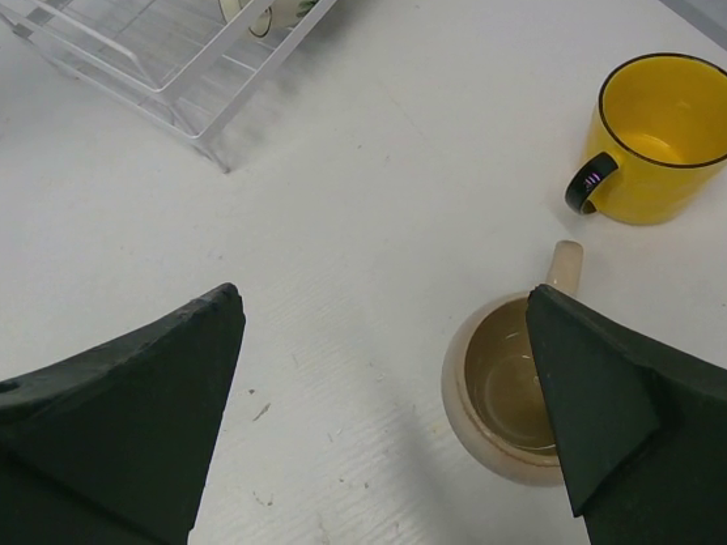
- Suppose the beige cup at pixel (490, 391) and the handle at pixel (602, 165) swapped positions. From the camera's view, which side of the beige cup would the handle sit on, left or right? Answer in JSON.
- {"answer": "left"}
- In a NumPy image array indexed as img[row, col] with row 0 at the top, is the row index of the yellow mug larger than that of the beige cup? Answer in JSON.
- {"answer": "no"}
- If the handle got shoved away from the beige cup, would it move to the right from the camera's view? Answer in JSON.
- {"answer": "yes"}
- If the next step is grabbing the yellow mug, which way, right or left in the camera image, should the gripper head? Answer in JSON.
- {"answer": "right"}
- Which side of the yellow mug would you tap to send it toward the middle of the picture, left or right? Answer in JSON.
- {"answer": "right"}
